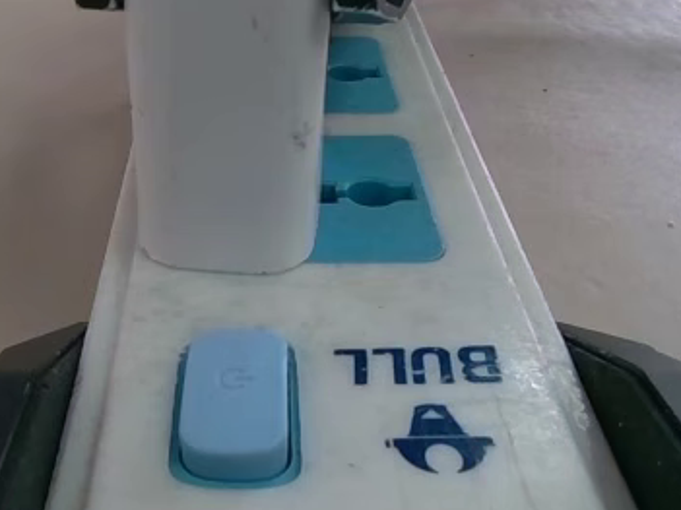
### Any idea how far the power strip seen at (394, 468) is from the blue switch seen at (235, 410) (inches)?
About 0.7 in apart.

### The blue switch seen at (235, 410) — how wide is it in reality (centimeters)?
Approximately 1.2 cm.

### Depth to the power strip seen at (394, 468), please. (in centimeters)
Depth: 7.7 cm.

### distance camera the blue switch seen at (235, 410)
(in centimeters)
I'd estimate 8.0 cm.

